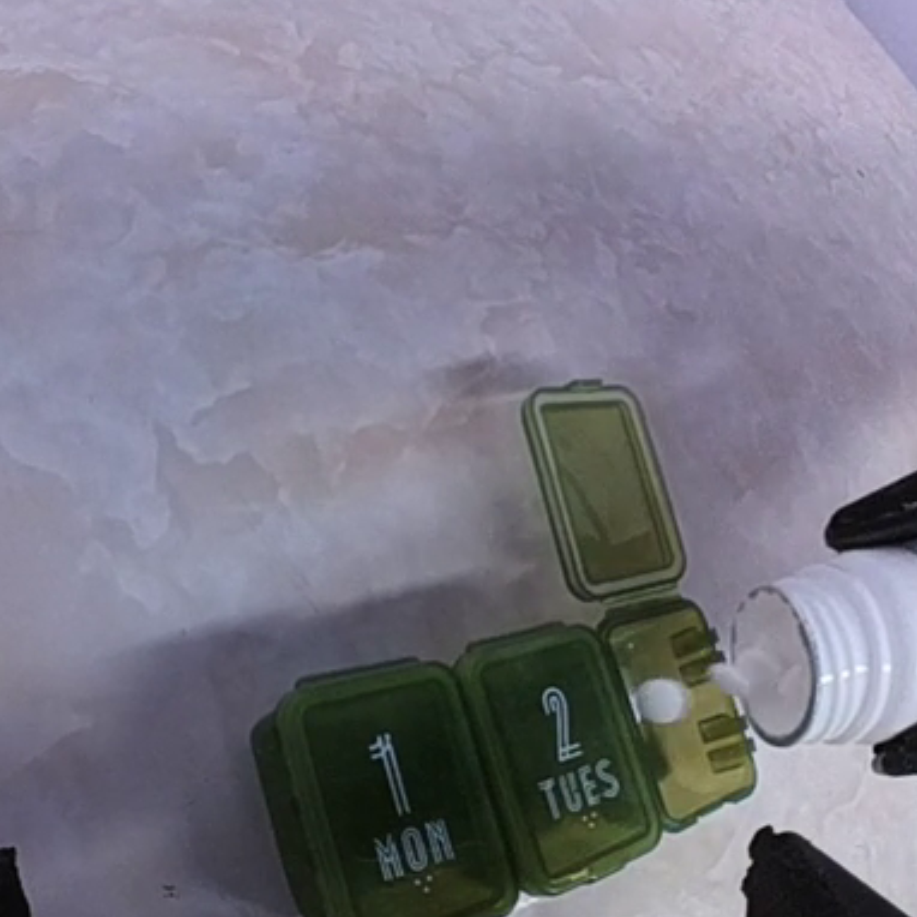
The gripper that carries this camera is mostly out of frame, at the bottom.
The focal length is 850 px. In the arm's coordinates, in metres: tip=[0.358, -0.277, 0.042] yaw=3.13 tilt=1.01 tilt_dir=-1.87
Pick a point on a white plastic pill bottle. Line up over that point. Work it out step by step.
White plastic pill bottle: pixel (867, 644)
Spot straight below the gripper: (356, 899)
Error right in the picture: about 0.065 m
Error up in the picture: about 0.029 m
Picture right, in the arm's axes = (cos(yaw), sin(yaw)) = (cos(3.13), sin(3.13)) = (-1.000, 0.012)
Picture up, in the arm's axes = (-sin(yaw), cos(yaw)) = (-0.012, -1.000)
Move = error right * picture right + error up * picture up = 0.065 * (-1.000, 0.012) + 0.029 * (-0.012, -1.000) = (-0.065, -0.028) m
Goal = tip + move = (0.358, -0.277) + (-0.065, -0.028) = (0.293, -0.305) m
Distance to move = sqrt((-0.065)^2 + (-0.028)^2) = 0.071 m
Lined up already (within 0.02 m)? 0.071 >= 0.02, so no
